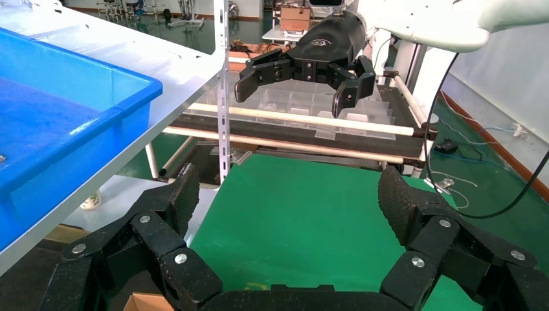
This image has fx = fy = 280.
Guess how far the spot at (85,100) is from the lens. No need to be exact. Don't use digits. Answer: Forty centimetres.
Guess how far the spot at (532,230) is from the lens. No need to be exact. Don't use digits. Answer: One hundred seventy-one centimetres.
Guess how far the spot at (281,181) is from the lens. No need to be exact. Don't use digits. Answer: Seventy-five centimetres.
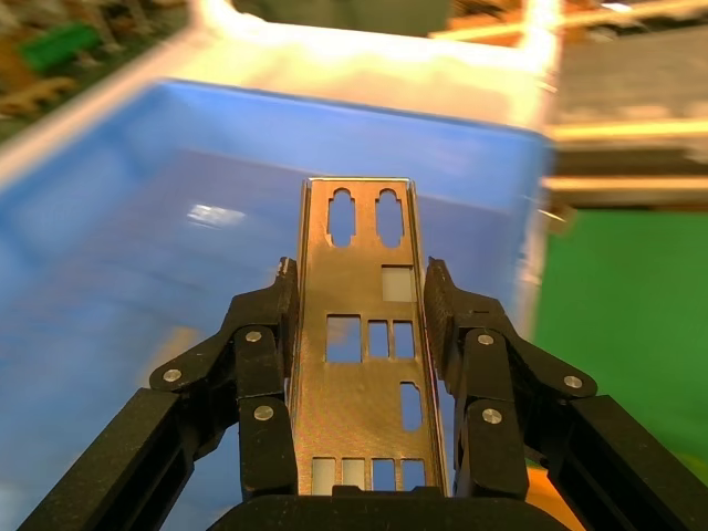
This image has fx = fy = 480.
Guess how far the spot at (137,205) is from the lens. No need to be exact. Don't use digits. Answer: Forty-five centimetres.
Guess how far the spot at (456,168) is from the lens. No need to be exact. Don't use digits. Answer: Thirty-nine centimetres.
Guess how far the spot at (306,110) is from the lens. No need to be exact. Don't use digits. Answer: Forty-two centimetres.
